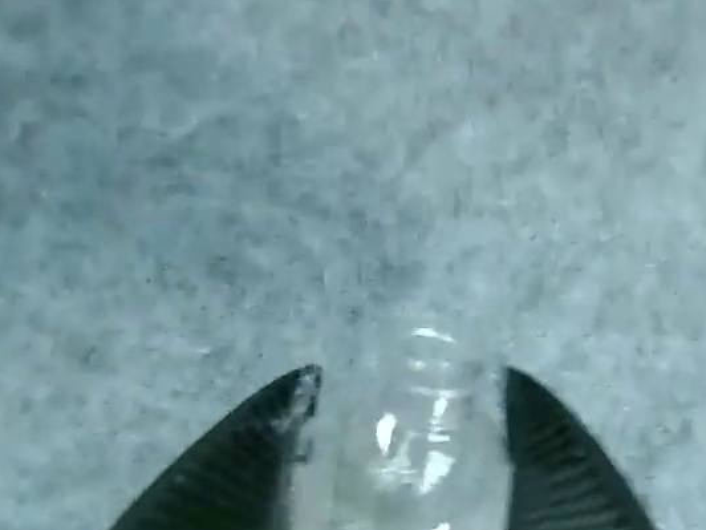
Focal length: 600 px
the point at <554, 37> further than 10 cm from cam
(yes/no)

yes

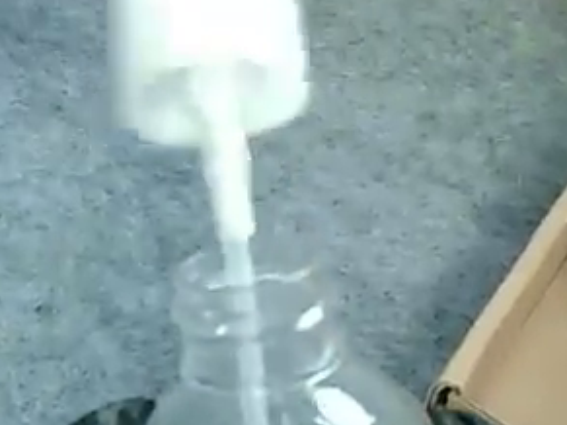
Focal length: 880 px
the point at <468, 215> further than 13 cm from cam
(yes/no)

yes

